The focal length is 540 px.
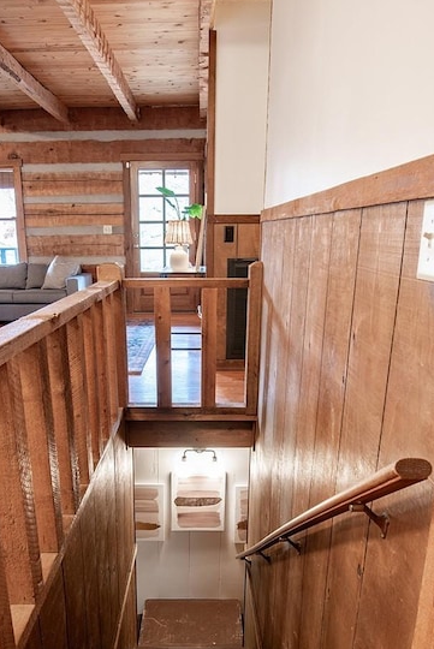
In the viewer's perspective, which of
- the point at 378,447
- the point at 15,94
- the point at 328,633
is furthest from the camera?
the point at 15,94

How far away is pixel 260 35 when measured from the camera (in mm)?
4090

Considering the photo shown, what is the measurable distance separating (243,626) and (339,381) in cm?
377

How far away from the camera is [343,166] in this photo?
1.59 m

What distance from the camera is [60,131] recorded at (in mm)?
7510

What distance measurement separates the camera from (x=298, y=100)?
2.29 metres

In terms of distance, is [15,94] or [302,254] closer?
[302,254]

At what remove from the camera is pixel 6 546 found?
4.44 feet

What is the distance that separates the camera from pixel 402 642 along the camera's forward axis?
0.96 meters

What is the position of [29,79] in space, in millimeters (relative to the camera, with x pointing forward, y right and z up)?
(5693, -1899, 2411)

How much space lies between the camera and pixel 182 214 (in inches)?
294

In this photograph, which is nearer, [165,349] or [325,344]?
[325,344]

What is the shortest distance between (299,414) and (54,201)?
6.47 meters

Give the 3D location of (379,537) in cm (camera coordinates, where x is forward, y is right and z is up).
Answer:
(113, 35, -47)

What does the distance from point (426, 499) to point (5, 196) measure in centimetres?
809

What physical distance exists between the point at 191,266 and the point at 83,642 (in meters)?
5.05

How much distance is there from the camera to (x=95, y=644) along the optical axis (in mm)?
2406

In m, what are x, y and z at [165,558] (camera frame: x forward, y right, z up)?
(5.06, -0.52, -2.35)

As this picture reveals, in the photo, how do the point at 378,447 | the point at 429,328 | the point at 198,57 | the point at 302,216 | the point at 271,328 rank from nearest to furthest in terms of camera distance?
the point at 429,328 < the point at 378,447 < the point at 302,216 < the point at 271,328 < the point at 198,57

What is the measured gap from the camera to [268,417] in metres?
2.98

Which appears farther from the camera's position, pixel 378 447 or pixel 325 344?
pixel 325 344

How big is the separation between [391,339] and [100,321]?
1.84m

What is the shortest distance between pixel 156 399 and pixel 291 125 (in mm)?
1883
